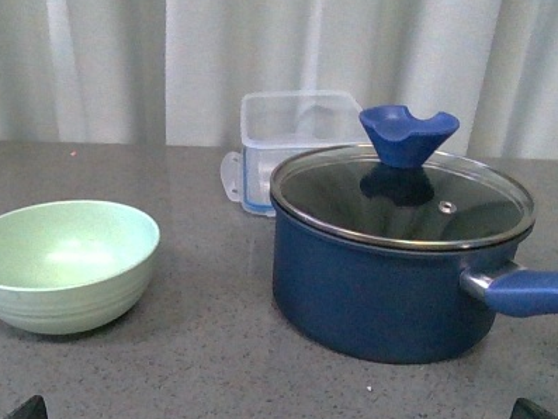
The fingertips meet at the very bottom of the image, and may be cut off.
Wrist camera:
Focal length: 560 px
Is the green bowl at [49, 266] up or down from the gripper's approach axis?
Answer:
You'd move down.
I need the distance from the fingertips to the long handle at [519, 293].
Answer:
23.7 cm away.
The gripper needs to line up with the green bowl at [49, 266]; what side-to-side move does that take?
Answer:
Roughly 14.2 cm left.
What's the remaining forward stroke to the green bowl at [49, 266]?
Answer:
30.7 cm in the pointing direction.
